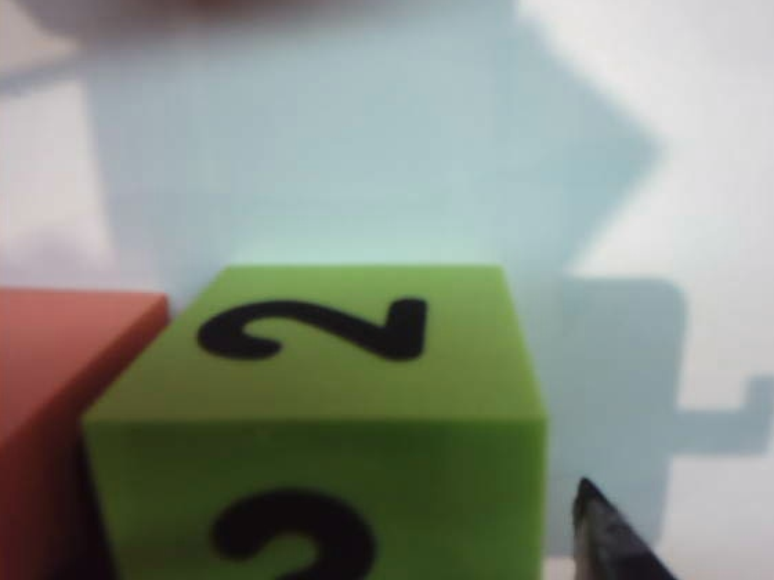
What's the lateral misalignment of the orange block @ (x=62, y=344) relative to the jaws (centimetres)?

Seen from the wrist camera, the orange block @ (x=62, y=344) is offset from the fingertips by 5 centimetres left.

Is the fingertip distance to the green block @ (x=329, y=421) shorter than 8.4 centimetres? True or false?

true

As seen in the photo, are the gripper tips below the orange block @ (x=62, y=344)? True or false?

True.

